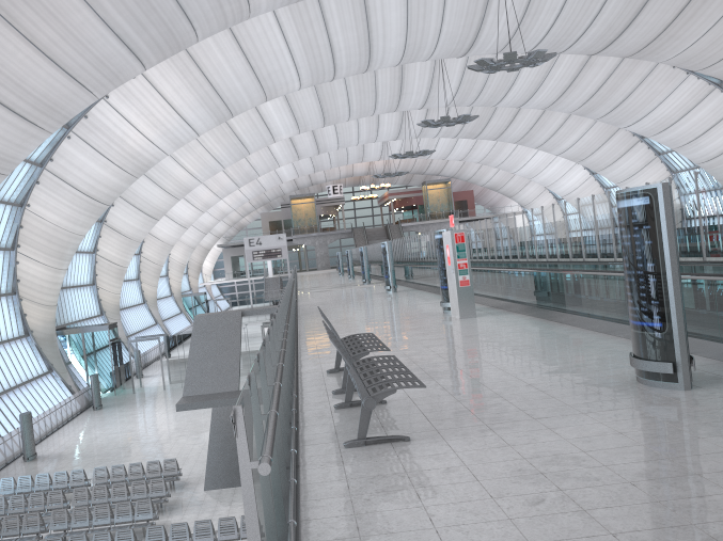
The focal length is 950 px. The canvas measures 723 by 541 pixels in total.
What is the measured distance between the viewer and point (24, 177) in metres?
43.9

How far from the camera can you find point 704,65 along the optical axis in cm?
5288

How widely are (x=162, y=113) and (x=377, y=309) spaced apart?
25.0 metres

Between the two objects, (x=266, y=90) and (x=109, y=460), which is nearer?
(x=109, y=460)

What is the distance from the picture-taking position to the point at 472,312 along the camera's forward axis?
19.4m

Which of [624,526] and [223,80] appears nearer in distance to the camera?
[624,526]

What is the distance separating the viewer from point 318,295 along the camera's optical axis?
132ft

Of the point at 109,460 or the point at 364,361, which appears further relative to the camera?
the point at 109,460

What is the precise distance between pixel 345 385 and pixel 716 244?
20.6 ft

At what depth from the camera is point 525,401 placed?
892 cm

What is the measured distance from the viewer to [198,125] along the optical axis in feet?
162

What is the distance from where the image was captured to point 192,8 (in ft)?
99.9

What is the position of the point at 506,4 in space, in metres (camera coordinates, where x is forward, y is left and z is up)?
(46.63, -7.11, 13.05)

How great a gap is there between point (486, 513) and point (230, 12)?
96.0 ft

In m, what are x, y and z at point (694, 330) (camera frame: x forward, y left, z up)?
(11.02, -3.81, -0.68)

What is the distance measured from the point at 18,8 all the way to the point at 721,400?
24.2 meters

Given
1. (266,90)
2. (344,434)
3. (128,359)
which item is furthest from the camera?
(128,359)

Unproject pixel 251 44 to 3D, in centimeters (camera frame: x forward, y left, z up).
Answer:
(4495, 526, 1082)

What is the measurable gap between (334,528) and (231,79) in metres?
43.2

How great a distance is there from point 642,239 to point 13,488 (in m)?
24.7

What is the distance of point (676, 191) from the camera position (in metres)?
14.9

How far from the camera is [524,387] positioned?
32.0ft

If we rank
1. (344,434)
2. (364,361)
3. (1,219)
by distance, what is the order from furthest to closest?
(1,219)
(364,361)
(344,434)
